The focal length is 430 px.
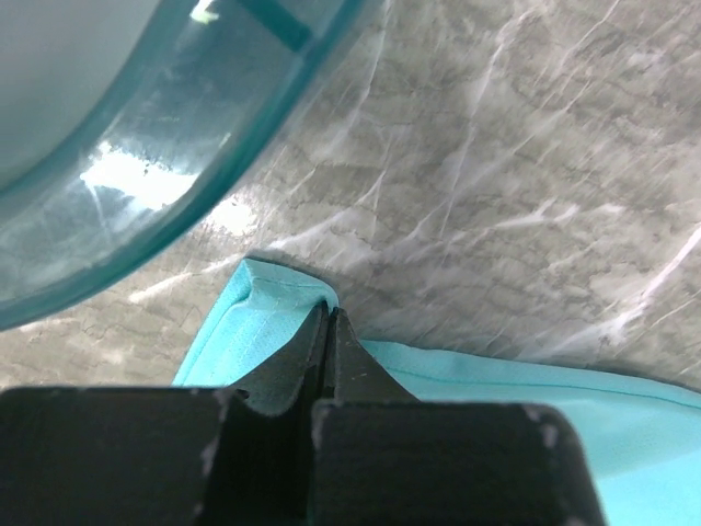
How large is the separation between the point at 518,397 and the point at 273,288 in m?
0.10

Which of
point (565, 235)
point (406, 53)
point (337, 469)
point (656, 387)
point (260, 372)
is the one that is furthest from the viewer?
point (656, 387)

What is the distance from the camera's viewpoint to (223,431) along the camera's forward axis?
0.119 feet

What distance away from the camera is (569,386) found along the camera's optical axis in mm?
165

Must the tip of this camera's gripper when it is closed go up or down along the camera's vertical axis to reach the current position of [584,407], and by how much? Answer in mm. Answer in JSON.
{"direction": "down", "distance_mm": 38}

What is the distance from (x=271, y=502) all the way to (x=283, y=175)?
97mm

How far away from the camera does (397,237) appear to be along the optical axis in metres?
0.14

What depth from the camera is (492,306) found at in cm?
15.3

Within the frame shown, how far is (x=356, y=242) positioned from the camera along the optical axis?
14.2 centimetres

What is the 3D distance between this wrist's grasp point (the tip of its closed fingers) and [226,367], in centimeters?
4.3

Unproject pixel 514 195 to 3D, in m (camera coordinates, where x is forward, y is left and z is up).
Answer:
(0.137, -0.053, 0.022)

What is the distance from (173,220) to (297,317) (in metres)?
0.10

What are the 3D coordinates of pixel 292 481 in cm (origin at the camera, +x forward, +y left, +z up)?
(6.2, 0.8, -3.1)

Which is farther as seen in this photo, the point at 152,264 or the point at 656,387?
the point at 656,387

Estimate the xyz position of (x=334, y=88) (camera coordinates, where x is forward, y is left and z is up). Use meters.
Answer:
(0.123, 0.004, 0.051)

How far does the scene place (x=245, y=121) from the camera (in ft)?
0.16

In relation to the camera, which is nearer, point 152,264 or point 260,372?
point 260,372

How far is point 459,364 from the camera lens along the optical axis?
6.30 inches

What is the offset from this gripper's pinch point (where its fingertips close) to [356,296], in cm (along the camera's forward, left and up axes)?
(0.0, -0.9, 0.7)

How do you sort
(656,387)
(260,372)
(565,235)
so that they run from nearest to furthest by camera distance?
(260,372), (565,235), (656,387)

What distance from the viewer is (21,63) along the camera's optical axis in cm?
11.6

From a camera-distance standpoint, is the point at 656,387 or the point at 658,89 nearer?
the point at 658,89

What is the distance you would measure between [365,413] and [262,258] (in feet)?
0.38

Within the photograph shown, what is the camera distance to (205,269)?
144mm

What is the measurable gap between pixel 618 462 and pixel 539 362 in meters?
0.06

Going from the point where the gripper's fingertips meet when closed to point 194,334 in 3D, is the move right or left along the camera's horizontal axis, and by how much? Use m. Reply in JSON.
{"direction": "left", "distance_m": 0.050}

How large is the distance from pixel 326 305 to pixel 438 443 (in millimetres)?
116
